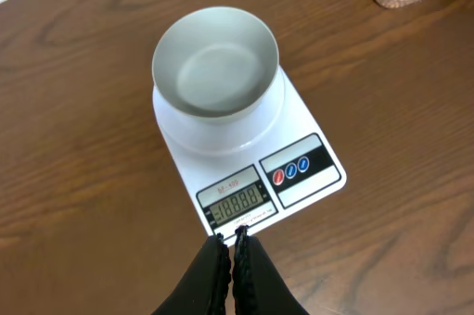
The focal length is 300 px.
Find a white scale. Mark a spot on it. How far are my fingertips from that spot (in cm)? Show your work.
Where the fingertips would meet: at (231, 255), depth ≈ 9.5 cm
White scale: at (260, 167), depth ≈ 31.0 cm
Ahead = object depth - fingertip depth = 31.0 - 9.5 = 21.5 cm
Right of the fingertips ≈ 2.7 cm
Down from the fingertips ≈ -1.5 cm
Distance = √(ahead² + right² + down²) = √(21.5² + 2.7² + (-1.5)²) = 21.7 cm
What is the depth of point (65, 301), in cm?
31.1
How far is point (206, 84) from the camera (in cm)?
32.3
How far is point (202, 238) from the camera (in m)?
0.316
